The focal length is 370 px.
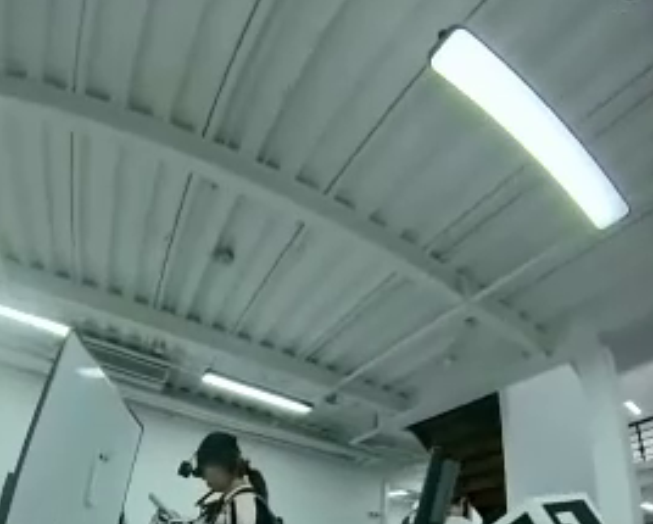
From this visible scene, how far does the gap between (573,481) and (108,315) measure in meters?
3.916

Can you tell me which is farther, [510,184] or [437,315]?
[437,315]

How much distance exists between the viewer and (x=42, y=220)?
88.94 inches

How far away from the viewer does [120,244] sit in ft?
8.042

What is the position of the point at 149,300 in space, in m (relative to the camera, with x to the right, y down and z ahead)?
(-1.456, 0.258, 2.883)

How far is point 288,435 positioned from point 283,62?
3.726 meters

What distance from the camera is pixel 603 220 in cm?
162.9

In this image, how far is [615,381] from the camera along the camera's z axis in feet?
7.107

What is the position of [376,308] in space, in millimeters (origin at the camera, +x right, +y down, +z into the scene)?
(381, 339, 2808)

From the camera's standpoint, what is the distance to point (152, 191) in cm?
214.1

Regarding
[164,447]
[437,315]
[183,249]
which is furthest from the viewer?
[164,447]

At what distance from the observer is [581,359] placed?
236.9cm

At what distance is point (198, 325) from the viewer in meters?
3.041

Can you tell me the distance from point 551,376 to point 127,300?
3.626 metres

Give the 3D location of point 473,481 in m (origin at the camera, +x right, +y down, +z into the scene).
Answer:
(1.787, 2.391, 3.578)

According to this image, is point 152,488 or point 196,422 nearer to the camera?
point 152,488

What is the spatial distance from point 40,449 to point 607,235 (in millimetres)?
2927

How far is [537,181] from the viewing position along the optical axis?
1.925 meters

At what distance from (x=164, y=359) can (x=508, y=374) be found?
126.20 inches

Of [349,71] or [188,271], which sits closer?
[349,71]

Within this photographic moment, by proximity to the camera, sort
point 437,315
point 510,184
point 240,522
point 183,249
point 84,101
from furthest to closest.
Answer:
point 437,315 > point 183,249 > point 510,184 > point 84,101 > point 240,522

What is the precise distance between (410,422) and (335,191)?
2641 millimetres

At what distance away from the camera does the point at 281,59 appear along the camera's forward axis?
1.639 metres
